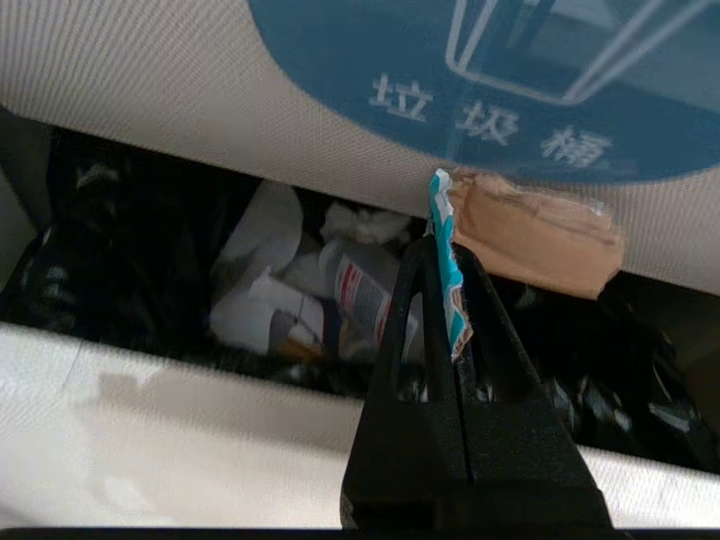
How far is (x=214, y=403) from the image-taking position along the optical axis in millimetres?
134

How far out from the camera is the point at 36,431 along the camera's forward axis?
0.151m

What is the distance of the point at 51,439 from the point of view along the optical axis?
6.12 inches

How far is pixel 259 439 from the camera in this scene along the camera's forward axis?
0.452ft

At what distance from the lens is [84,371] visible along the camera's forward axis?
5.22 inches

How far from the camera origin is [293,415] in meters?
0.136

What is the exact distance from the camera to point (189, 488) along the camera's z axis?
0.184 meters
